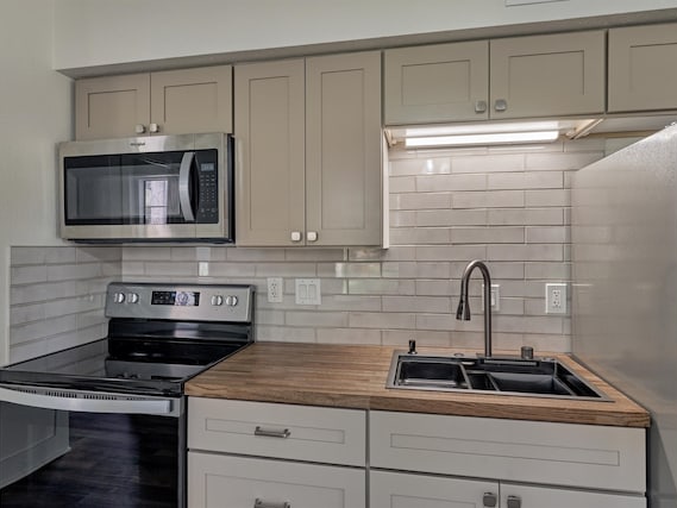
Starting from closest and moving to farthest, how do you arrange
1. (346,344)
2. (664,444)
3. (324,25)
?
(664,444) → (324,25) → (346,344)

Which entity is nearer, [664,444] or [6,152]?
[664,444]

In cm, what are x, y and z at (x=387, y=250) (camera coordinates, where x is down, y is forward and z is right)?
(-2, 201, 22)

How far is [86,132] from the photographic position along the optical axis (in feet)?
6.38

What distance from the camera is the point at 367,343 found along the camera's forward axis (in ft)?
6.64

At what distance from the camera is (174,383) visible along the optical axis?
4.88 feet

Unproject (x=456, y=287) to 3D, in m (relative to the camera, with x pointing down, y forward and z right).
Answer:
(0.14, 1.94, 0.50)

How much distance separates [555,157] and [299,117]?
1054mm

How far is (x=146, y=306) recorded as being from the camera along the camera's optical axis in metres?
2.18

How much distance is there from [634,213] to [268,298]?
1.48 m

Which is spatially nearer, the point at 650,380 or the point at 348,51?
the point at 650,380

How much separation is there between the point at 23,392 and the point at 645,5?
7.92 ft

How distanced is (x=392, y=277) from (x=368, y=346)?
324 mm

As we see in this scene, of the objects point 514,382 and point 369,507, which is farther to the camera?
point 514,382

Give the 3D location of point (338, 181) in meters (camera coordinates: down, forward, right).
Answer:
(-0.28, 1.73, 0.00)

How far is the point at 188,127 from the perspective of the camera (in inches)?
72.6

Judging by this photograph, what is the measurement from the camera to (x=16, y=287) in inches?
66.6

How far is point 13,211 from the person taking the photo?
170 centimetres

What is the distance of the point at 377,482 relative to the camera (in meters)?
1.37

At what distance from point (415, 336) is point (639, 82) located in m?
1.23

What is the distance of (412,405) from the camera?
4.40 feet

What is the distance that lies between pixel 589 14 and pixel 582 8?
31 mm

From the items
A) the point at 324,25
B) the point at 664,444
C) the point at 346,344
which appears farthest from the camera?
the point at 346,344
